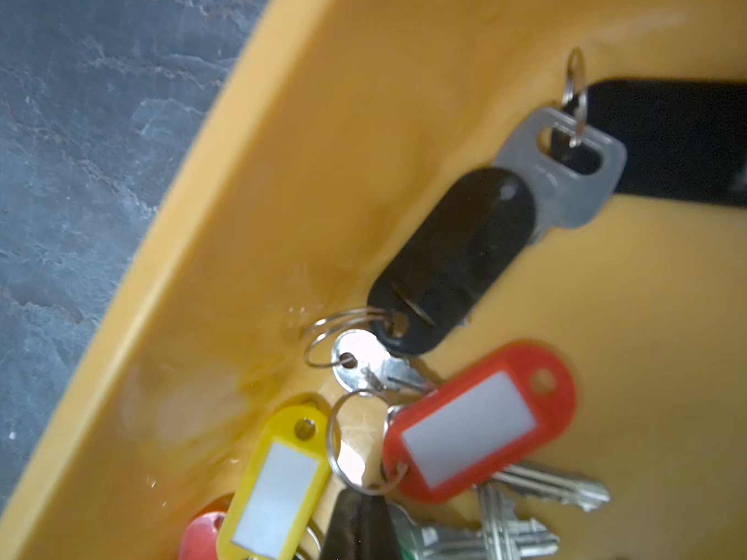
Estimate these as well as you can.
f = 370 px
Q1. Grasp planning: width of the yellow tag at (x=287, y=472)?
A1. 2.2 cm.

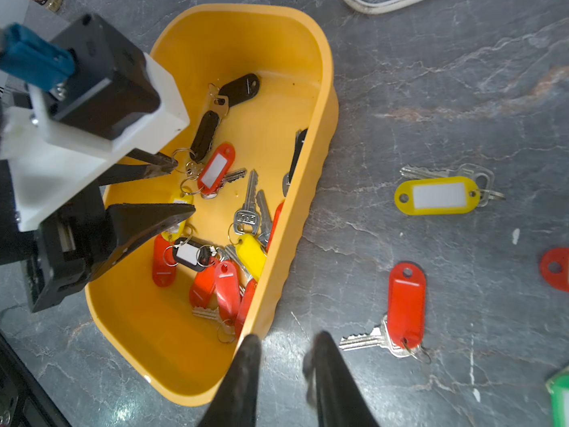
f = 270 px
Q2. Grasp planning: width of the red-tagged key at (x=406, y=277)?
A2. 2.2 cm.

